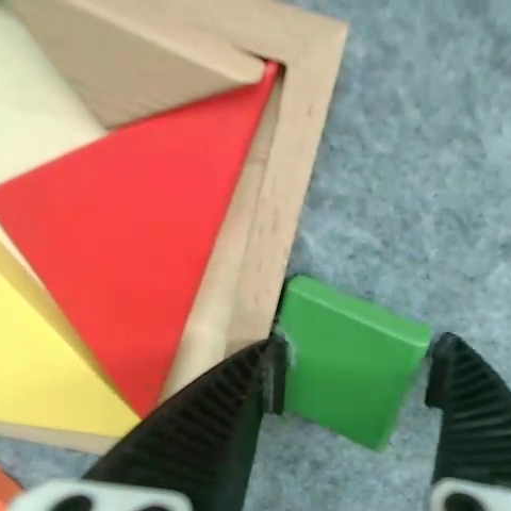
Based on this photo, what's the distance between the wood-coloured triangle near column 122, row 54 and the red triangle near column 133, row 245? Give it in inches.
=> about 1.5 in
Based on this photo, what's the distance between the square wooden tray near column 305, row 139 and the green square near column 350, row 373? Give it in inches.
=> about 2.2 in
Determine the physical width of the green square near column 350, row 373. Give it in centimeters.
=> about 3.5 cm
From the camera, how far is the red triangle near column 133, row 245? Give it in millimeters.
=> about 103 mm
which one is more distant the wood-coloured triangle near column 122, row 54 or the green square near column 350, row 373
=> the green square
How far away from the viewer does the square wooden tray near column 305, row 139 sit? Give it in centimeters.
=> about 9.3 cm
